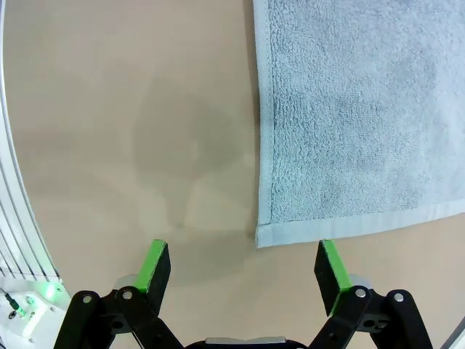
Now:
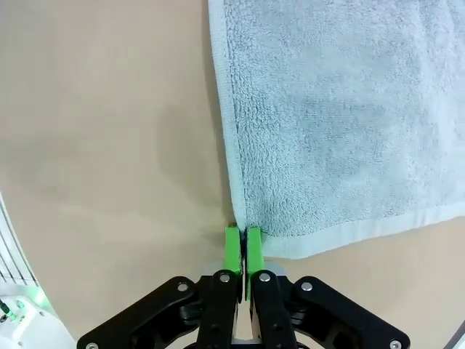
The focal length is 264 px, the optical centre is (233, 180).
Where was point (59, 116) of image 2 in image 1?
[97, 109]
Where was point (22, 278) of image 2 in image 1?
[31, 274]
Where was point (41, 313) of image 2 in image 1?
[51, 309]
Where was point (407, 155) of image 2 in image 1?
[422, 154]
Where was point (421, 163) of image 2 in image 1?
[434, 161]
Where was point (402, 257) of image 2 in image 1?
[414, 248]
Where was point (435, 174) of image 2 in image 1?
[446, 171]
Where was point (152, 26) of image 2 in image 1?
[198, 24]
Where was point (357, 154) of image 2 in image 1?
[382, 151]
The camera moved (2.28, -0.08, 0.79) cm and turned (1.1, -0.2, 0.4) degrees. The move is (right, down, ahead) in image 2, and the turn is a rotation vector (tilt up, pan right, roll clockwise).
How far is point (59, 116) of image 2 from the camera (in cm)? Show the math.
Match in image 1: (97, 109)
Lens distortion: too large to triangulate
Depth by eye ≈ 12.3 cm
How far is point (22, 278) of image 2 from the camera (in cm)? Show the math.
Match in image 1: (31, 274)
Lens distortion: too large to triangulate
Depth by eye ≈ 32.1 cm
